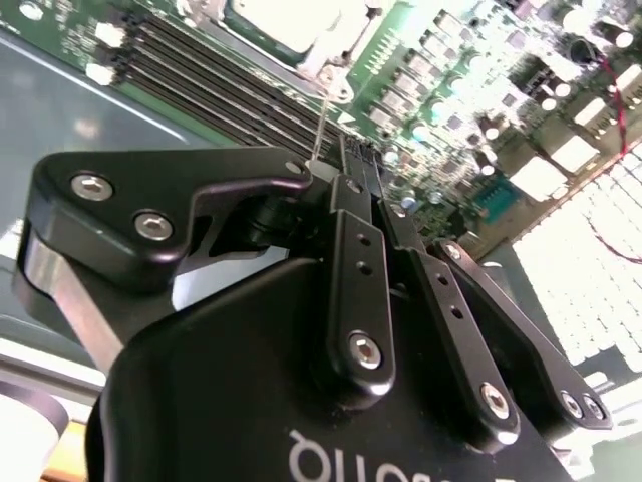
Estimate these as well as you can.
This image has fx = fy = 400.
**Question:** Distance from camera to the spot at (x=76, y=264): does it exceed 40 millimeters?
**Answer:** Yes.

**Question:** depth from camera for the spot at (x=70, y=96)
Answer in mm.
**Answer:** Approximately 196 millimeters.

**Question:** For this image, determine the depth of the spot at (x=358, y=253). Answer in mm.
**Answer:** Approximately 95 millimeters.

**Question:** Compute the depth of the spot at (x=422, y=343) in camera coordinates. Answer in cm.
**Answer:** Approximately 8.9 centimeters.

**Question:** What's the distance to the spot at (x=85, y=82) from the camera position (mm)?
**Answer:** Approximately 201 millimeters.

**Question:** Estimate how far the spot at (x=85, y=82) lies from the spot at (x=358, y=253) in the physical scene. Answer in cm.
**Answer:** Approximately 18.6 centimeters.

